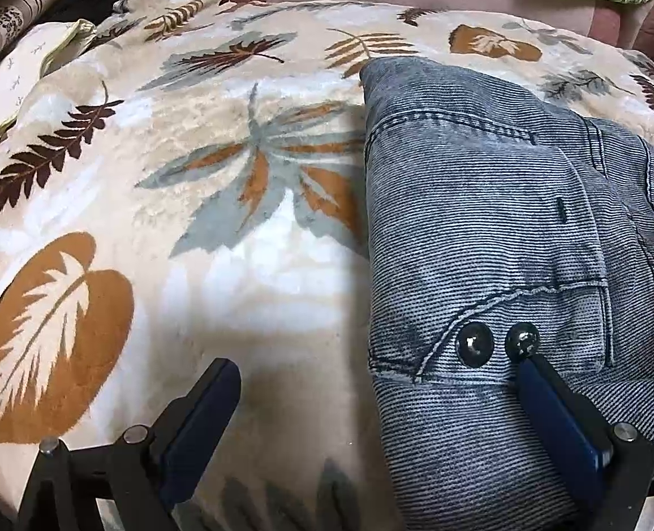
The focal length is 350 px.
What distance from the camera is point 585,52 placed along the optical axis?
0.349m

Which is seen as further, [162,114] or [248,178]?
[162,114]

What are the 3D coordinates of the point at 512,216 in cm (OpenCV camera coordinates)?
(6.7, -1.8, 11.2)

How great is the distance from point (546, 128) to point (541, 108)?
1.5cm

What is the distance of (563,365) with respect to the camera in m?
0.094

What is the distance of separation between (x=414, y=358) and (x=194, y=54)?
0.381 metres

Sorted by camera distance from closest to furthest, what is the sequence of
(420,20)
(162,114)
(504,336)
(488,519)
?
(488,519) < (504,336) < (162,114) < (420,20)

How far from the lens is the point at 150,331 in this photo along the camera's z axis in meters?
0.136

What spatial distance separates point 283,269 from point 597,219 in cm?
13.7

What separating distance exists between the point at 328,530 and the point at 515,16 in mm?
725

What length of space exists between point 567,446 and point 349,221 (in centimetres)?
13.5

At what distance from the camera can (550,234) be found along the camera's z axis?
10.8 centimetres

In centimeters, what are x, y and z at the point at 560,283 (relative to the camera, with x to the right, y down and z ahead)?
(8.1, 0.7, 10.1)

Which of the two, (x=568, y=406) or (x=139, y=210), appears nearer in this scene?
(x=568, y=406)

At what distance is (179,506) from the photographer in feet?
0.321

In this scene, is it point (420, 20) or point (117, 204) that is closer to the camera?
point (117, 204)

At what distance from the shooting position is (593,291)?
0.320ft

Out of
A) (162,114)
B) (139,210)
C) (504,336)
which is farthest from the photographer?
(162,114)

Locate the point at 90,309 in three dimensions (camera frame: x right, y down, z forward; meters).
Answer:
(-0.118, 0.021, 0.142)

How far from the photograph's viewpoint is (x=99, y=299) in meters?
0.145

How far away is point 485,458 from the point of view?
7.8cm

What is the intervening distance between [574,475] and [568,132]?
16.1 centimetres

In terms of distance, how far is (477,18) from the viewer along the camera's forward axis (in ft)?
1.338
